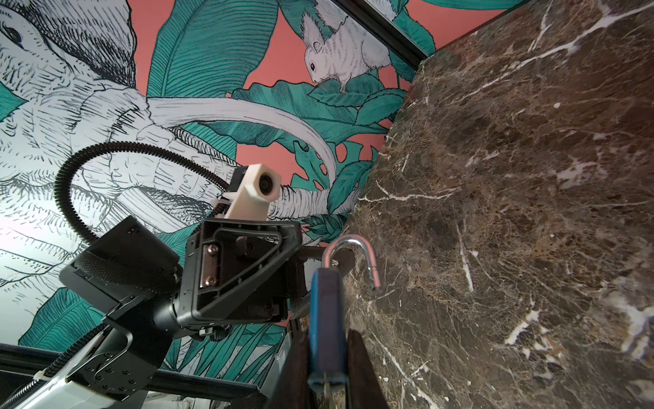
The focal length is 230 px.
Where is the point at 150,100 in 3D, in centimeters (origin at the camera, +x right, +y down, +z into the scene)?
(-36.6, -21.9, 48.1)

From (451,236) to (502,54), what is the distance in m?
0.273

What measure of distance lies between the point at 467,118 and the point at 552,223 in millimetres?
207

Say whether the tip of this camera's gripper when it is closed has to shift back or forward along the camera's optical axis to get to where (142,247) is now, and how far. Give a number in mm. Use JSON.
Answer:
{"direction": "forward", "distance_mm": 112}

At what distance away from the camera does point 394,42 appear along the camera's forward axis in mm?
573

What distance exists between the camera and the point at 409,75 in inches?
24.53

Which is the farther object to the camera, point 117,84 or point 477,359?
point 117,84

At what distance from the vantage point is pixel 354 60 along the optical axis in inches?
22.75

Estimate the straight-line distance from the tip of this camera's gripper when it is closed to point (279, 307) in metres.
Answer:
0.135

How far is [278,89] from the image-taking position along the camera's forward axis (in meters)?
0.543

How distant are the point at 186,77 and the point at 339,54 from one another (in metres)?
0.351

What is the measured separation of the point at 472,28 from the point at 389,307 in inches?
21.03

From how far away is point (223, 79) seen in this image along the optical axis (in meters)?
0.509

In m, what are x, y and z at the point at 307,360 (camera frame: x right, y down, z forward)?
(-0.006, 0.044, 0.073)

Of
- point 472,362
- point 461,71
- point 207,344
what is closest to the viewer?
point 472,362

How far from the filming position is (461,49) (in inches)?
17.18

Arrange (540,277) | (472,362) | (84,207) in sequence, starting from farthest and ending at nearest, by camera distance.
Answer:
(84,207) → (472,362) → (540,277)

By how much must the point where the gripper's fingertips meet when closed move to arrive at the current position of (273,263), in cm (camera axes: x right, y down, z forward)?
(-3.0, -2.1, 4.7)

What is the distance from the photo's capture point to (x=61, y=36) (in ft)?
1.394

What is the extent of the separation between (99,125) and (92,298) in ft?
1.461

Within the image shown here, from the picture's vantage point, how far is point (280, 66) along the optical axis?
1.754 ft

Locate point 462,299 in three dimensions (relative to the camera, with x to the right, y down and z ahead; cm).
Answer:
(15.8, 9.4, 26.3)

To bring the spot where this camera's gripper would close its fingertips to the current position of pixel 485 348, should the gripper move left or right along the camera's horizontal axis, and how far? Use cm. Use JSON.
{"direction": "right", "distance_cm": 16.0}

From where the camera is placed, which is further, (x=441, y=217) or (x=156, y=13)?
(x=156, y=13)

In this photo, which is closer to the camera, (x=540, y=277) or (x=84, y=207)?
(x=540, y=277)

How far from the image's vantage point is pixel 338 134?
605mm

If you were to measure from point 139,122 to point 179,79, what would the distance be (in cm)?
11.9
